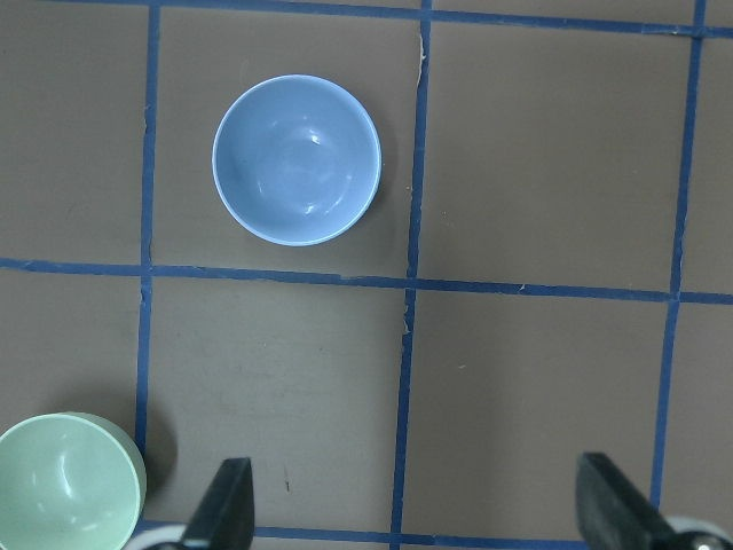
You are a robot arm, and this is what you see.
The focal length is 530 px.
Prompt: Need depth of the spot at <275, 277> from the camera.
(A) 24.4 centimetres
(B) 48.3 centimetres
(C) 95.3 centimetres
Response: B

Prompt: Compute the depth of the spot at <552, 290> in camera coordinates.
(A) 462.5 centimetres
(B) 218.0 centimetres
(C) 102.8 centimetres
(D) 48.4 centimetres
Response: D

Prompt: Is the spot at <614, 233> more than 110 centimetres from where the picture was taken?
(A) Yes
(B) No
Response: B

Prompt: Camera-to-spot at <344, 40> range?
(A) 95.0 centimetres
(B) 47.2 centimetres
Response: B

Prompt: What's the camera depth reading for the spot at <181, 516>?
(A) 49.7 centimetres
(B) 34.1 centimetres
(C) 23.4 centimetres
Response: A

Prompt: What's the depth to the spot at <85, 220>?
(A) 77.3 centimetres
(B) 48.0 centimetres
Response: B

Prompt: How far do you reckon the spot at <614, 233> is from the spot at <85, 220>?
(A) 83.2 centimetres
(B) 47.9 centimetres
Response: B

